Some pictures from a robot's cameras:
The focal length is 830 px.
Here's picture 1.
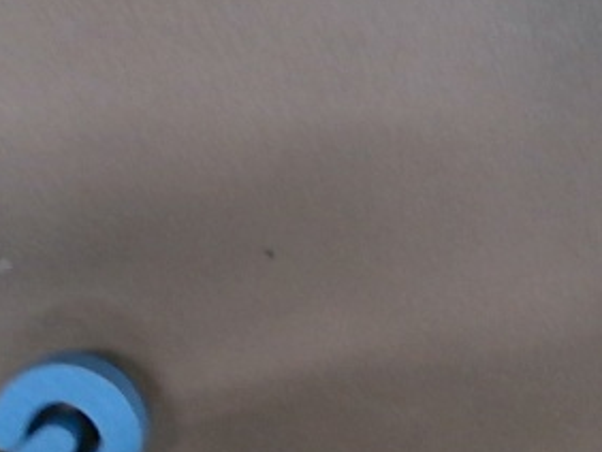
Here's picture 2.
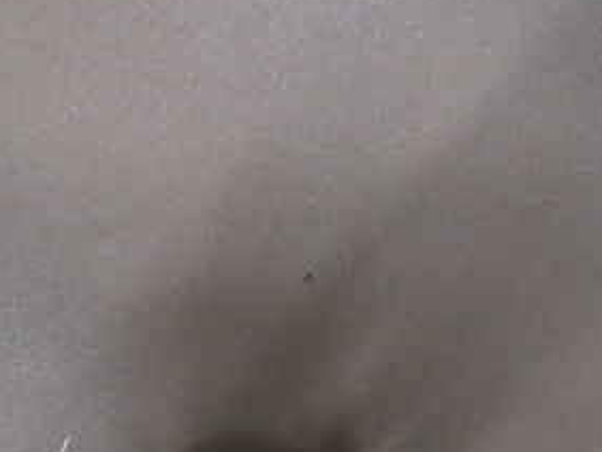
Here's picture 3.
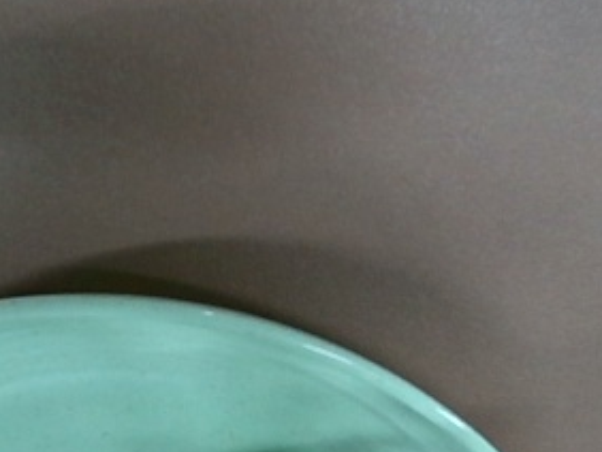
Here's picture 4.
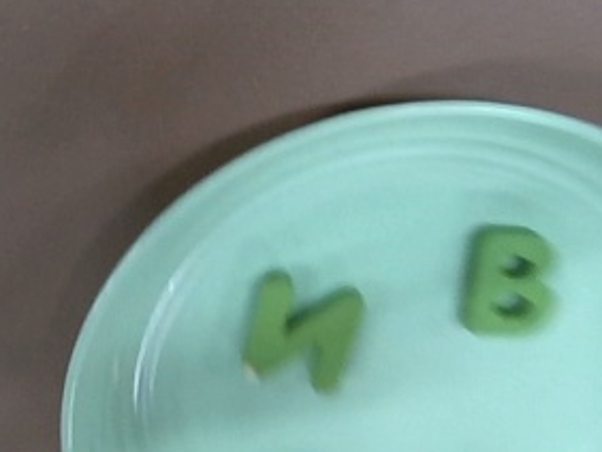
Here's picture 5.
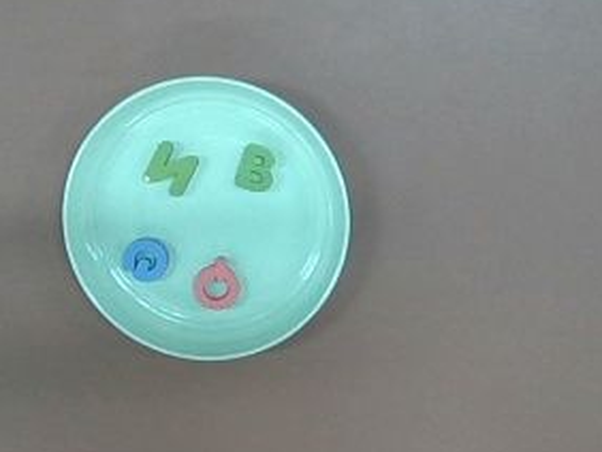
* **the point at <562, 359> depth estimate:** 60.2 cm
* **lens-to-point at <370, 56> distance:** 57.3 cm
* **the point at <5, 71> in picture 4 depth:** 21.0 cm
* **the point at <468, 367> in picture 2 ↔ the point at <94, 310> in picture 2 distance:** 6.8 cm
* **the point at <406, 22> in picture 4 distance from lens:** 20.9 cm
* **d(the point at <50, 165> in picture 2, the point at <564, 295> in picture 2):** 9.4 cm
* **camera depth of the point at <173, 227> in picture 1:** 16.9 cm
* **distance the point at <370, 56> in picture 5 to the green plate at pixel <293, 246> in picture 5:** 14.3 cm
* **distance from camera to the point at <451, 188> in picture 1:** 16.6 cm
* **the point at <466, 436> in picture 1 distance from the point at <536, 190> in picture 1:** 5.5 cm
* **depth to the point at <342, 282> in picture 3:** 16.0 cm
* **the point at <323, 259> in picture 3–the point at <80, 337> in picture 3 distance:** 4.8 cm
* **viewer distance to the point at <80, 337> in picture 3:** 15.1 cm
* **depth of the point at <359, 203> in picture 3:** 15.6 cm
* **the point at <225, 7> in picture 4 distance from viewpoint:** 20.6 cm
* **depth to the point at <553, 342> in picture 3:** 16.6 cm
